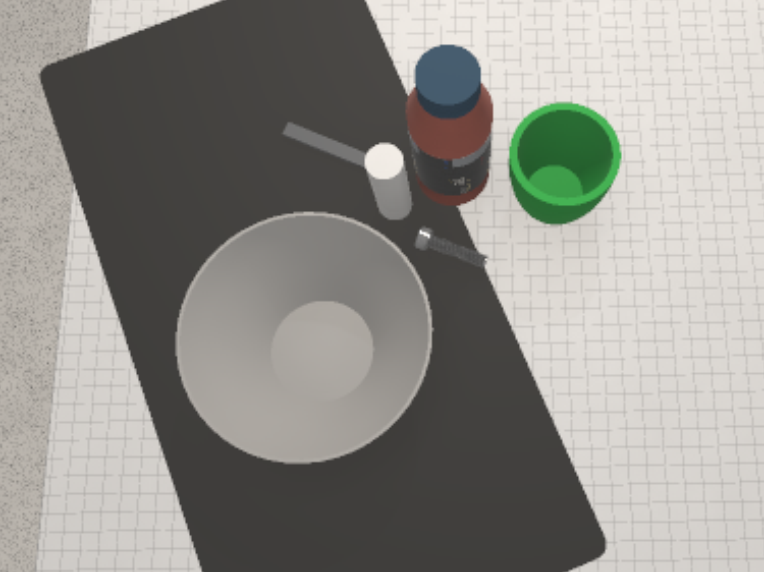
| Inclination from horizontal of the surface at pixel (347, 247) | 55° |
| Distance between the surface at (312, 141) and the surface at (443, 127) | 11.8 centimetres |
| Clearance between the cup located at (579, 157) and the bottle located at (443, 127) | 1.0 centimetres |
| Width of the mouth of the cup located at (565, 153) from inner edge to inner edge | 4.9 centimetres |
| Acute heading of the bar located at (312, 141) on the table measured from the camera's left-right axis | 25° |
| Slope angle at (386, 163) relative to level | 1° |
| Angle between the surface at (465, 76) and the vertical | 90° |
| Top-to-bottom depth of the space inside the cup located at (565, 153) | 4.9 centimetres |
